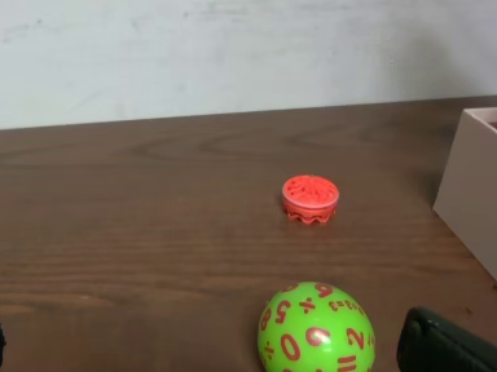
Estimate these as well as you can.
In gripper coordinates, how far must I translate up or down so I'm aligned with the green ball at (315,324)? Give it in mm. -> down: 90 mm
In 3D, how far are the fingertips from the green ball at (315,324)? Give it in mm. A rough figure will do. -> ~143 mm
